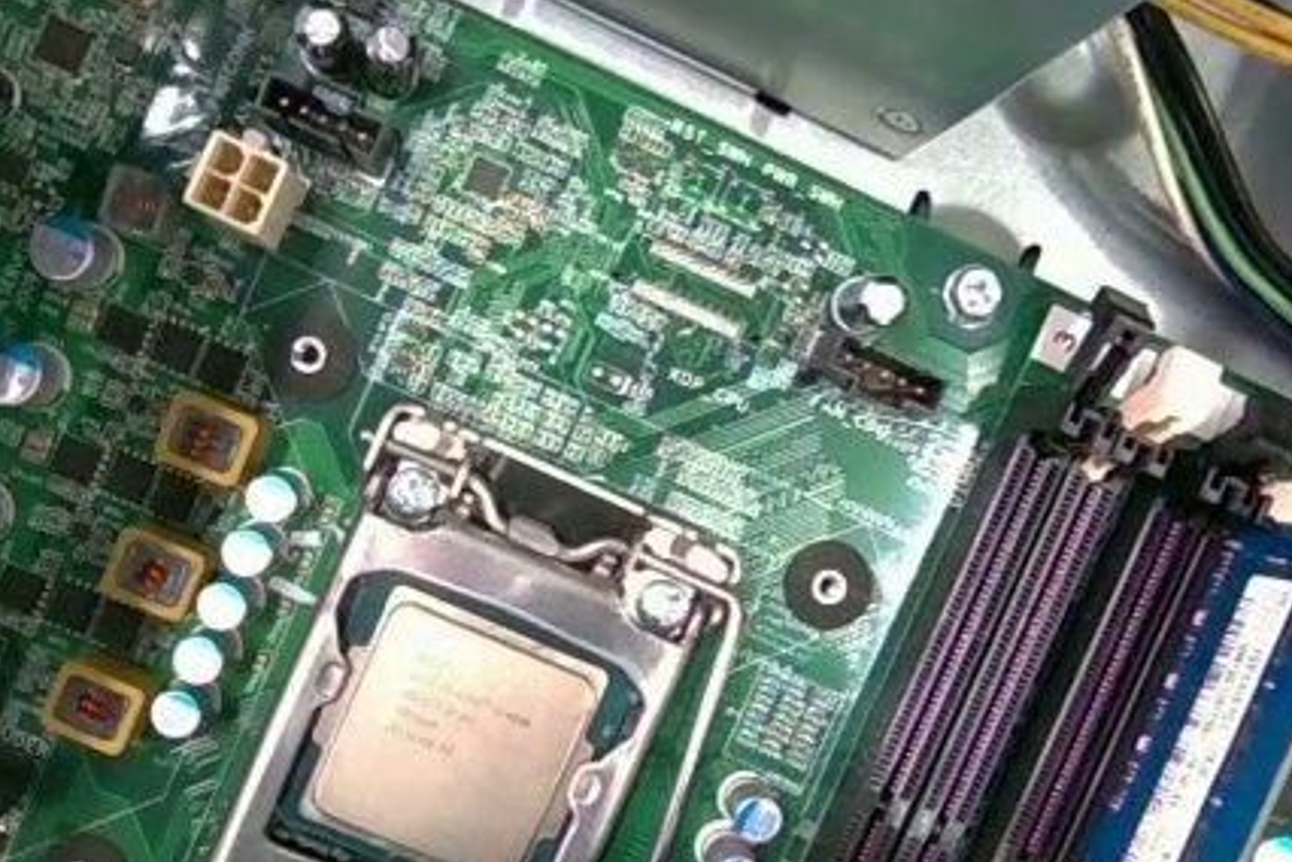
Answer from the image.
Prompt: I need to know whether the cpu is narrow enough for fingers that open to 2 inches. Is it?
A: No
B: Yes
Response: B

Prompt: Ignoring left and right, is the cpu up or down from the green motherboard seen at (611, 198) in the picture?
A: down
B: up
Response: A

